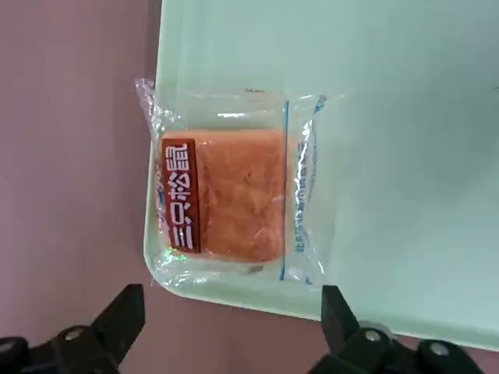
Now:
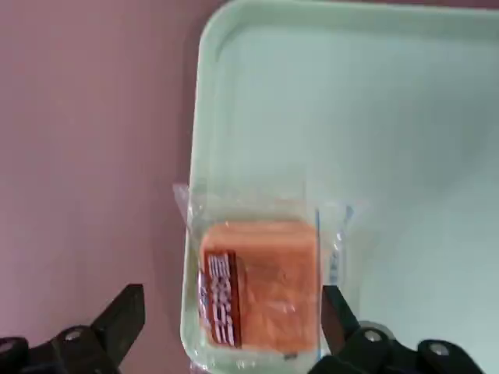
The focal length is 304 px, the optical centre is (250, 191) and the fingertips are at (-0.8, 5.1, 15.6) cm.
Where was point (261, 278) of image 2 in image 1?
[223, 177]
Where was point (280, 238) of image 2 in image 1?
[245, 132]
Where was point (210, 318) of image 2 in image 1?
[167, 218]
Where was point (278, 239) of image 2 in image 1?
[243, 132]
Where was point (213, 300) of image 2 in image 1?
[170, 197]
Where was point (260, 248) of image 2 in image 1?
[223, 141]
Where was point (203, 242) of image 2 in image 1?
[162, 134]
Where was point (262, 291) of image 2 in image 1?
[224, 192]
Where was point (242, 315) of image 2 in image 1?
[202, 219]
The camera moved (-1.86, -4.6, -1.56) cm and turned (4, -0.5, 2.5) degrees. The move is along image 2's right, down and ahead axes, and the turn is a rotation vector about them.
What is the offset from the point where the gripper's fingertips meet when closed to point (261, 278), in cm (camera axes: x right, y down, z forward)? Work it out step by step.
Same point in image 1: (223, 177)
Lens distortion: small
Corrected for the turn = (223, 177) rotated by (-4, 0.5, -2.5) degrees = (226, 199)
Parallax in y = 199 - 278 = -79 px
Pixels from centre = 199 - 191 = 8 px
Depth = (focal length * move down - pixels from centre * move ahead) / parallax = (304 * (-4.6) - 8 * (-1.56)) / (-79) = (-1398.4 - (-12.48)) / (-79) = -1385.92 / (-79) = 17.5 cm
Right of the camera = (x - centre x) * depth / focal length = (261 - 250) * 17.5 / 304 = 0.6 cm
Down from the camera = (y - centre y) * depth / focal length = (278 - 191) * 17.5 / 304 = 5.0 cm
From the fingertips = (right, down, depth) - fingertips = (0.6, 5.0, 17.5) - (-0.8, 5.1, 15.6) = (1.4, -0.1, 1.9) cm
Would closing now pinch that exact spot? no
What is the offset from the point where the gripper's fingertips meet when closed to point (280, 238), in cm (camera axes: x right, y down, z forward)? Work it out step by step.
Same point in image 1: (245, 132)
Lens distortion: small
Corrected for the turn = (245, 132) rotated by (-4, 0.5, -2.5) degrees = (246, 154)
Parallax in y = 154 - 238 = -84 px
Pixels from centre = 154 - 191 = -37 px
Depth = (focal length * move down - pixels from centre * move ahead) / parallax = (304 * (-4.6) - (-37) * (-1.56)) / (-84) = (-1398.4 - 57.72) / (-84) = -1456.12 / (-84) = 17.3 cm
Right of the camera = (x - centre x) * depth / focal length = (280 - 250) * 17.3 / 304 = 1.7 cm
Down from the camera = (y - centre y) * depth / focal length = (238 - 191) * 17.3 / 304 = 2.7 cm
From the fingertips = (right, down, depth) - fingertips = (1.7, 2.7, 17.3) - (-0.8, 5.1, 15.6) = (2.5, -2.4, 1.7) cm
Would closing now pinch that exact spot? no
